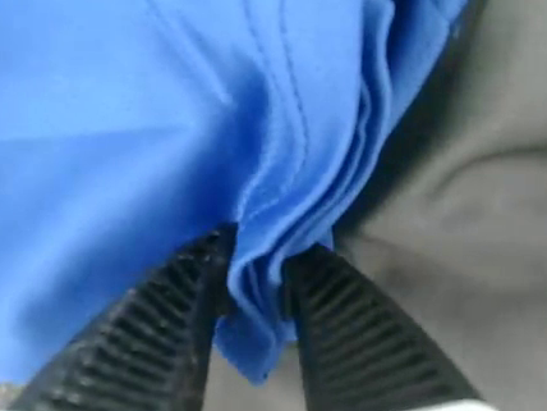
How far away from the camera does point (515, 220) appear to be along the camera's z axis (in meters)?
0.130

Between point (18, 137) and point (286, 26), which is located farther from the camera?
point (18, 137)

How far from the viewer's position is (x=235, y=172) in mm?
128

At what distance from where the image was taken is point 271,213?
12.2cm

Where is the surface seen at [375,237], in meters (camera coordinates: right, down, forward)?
(0.024, 0.008, 0.138)

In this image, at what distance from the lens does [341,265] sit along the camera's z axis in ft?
0.377

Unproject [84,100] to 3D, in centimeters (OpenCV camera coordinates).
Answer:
(-4.2, -2.3, 12.8)

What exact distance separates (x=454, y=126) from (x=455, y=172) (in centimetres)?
1.1

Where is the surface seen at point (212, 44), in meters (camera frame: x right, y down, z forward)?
(-0.012, -0.032, 0.114)

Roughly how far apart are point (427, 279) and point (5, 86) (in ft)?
0.359

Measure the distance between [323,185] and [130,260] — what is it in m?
0.053

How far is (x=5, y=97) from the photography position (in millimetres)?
132

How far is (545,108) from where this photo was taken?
114 mm

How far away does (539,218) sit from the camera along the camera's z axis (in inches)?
5.14

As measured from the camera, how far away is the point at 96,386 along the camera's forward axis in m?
0.086

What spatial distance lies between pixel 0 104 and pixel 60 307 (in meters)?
0.049

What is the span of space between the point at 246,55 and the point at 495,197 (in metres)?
0.063

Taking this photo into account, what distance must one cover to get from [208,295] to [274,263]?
16 millimetres

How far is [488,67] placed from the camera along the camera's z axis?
11.4 cm

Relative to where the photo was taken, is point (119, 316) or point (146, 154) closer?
point (119, 316)

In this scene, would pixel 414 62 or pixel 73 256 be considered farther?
pixel 73 256
